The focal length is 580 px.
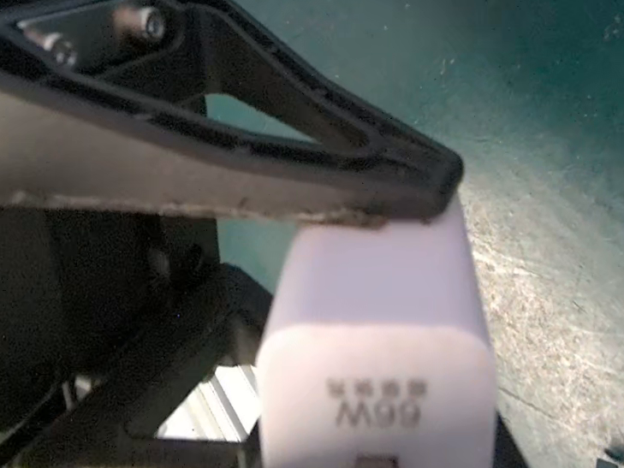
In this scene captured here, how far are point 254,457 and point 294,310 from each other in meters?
0.029

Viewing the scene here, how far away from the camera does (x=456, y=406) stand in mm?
75

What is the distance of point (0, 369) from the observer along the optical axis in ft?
0.405

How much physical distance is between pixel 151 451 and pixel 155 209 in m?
0.053

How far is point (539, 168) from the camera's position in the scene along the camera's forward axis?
25.0 centimetres

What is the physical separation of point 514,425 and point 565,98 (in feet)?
0.458

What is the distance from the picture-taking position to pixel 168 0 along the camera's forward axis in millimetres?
122

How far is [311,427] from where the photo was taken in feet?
0.253

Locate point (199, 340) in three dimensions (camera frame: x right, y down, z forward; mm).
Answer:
(-26, 22, 148)

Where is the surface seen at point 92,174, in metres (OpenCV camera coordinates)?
(-0.035, -0.010, 0.095)

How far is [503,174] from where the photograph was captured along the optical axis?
0.262 metres

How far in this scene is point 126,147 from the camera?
3.63 inches

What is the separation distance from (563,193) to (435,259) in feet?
0.615

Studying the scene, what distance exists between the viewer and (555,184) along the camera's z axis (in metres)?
0.247

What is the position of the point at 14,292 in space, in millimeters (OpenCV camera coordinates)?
(-57, 9, 122)

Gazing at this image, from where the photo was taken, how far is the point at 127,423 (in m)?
0.132
